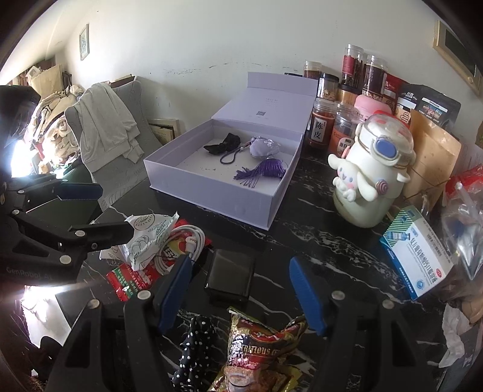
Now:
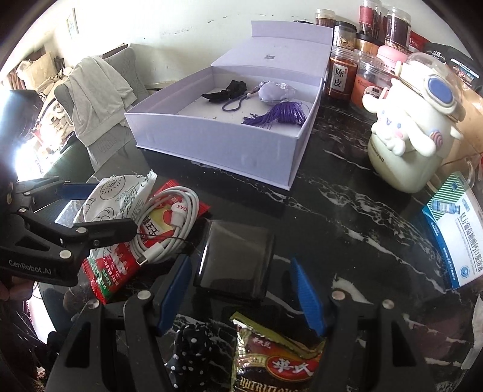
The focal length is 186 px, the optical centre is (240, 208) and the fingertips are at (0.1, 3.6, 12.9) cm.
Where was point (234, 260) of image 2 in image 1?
[230, 272]
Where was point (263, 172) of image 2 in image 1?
[249, 218]
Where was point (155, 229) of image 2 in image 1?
[173, 254]
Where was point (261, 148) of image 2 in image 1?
[248, 201]
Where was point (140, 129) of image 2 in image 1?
[155, 175]
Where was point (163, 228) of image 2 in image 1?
[179, 253]
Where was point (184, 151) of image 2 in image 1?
[191, 197]
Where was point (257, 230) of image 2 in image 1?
[243, 257]
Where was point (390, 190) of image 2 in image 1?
[351, 226]
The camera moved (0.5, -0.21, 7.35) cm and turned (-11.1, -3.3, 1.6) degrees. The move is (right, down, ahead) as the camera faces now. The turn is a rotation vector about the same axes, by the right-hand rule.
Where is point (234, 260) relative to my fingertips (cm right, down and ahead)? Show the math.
Match in image 1: (230, 272)
Lens distortion: too large to triangulate
Depth by eye ≈ 10.5 cm
Right of the camera = (x − centre x) × depth ÷ focal length = (234 − 240) × 10.5 ÷ 186 = -0.3 cm
Down from the camera = (y − centre y) × depth ÷ focal length = (260 − 208) × 10.5 ÷ 186 = 2.9 cm
Offset = (right, down, depth) − fingertips = (-0.3, 2.9, 10.5) − (0.1, 3.6, 12.9) = (-0.4, -0.7, -2.4) cm
Between the fingers? maybe
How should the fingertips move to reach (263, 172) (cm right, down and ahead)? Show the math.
Match in image 1: (249, 218)
Lens distortion: small
Without the rotation = (249, 218) rotated by (11.1, 3.3, -1.6) degrees = (260, 181)
Disparity in y = 181 − 172 = 9 px, too small to triangulate
Depth by eye ≈ 17.4 cm
Right of the camera = (x − centre x) × depth ÷ focal length = (263 − 240) × 17.4 ÷ 186 = 2.2 cm
Down from the camera = (y − centre y) × depth ÷ focal length = (172 − 208) × 17.4 ÷ 186 = -3.4 cm
Offset = (right, down, depth) − fingertips = (2.2, -3.4, 17.4) − (0.1, 3.6, 12.9) = (2.1, -7.0, 4.5) cm
Between the fingers? no
